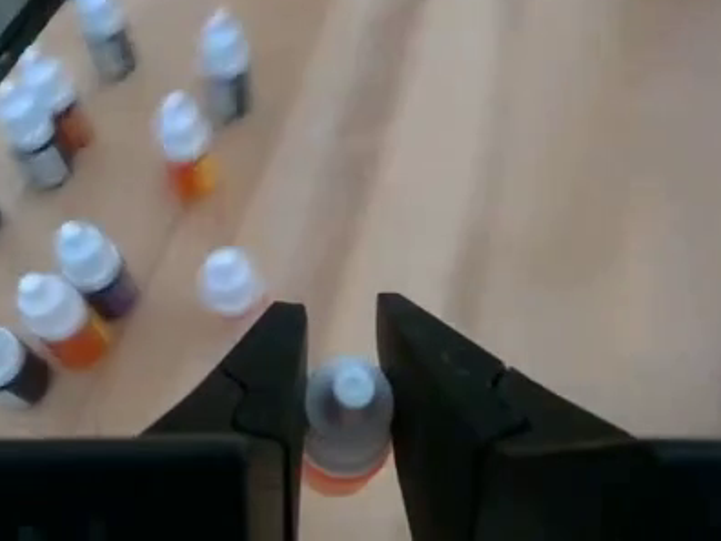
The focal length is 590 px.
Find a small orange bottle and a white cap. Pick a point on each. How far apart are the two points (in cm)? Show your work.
Small orange bottle: at (181, 124), depth ≈ 21.2 cm
White cap: at (230, 283), depth ≈ 17.9 cm
Offset across the image ≈ 5.7 cm
Depth offset = 21.2 - 17.9 = 3.3 cm
Total distance = √(offset across the image² + depth offset²) = √(5.7² + 3.3²) = 6.6 cm
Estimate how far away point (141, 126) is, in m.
0.26
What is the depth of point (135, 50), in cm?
28.8
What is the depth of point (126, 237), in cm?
23.2
